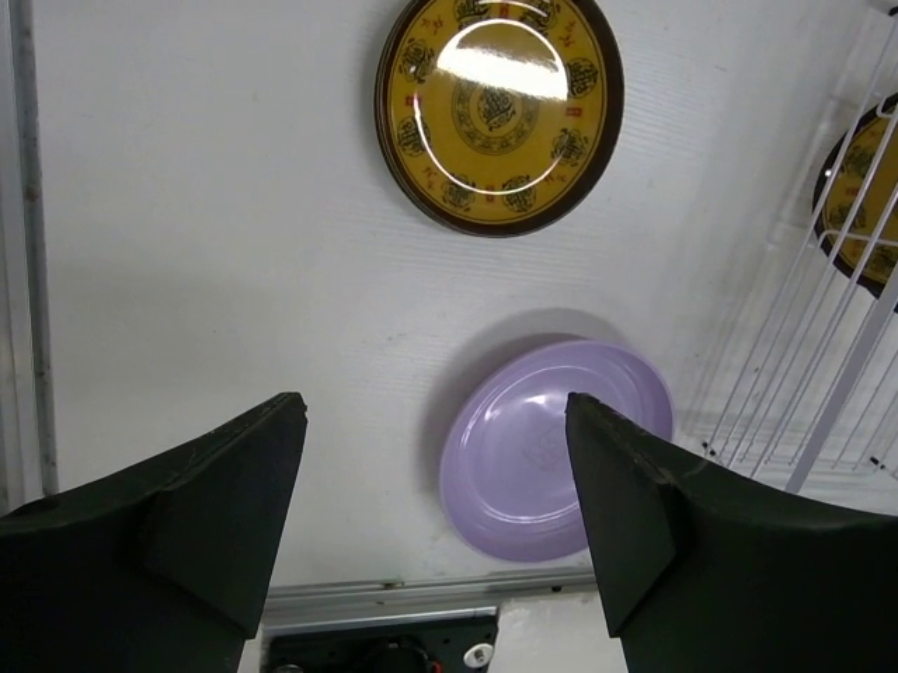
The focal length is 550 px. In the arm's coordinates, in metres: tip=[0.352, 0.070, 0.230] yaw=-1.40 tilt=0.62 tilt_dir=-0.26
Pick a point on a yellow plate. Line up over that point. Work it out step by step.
Yellow plate: pixel (500, 105)
Where the gripper would land: (348, 262)
Gap right in the picture ≈ 0.096 m
Gap up in the picture ≈ 0.092 m
Picture right, in the arm's axes = (cos(yaw), sin(yaw)) = (cos(-1.40), sin(-1.40)) = (0.170, -0.985)
Picture up, in the arm's axes = (-sin(yaw), cos(yaw)) = (0.985, 0.170)
Move = gap right × picture right + gap up × picture up = 0.096 × (0.170, -0.985) + 0.092 × (0.985, 0.170) = (0.107, -0.079) m
Goal = tip + move = (0.352, 0.070) + (0.107, -0.079) = (0.459, -0.009) m
Distance to move = √(0.107² + (-0.079)²) = 0.133 m
Lined up already (within 0.02 m)? 0.133 ≥ 0.02, so no
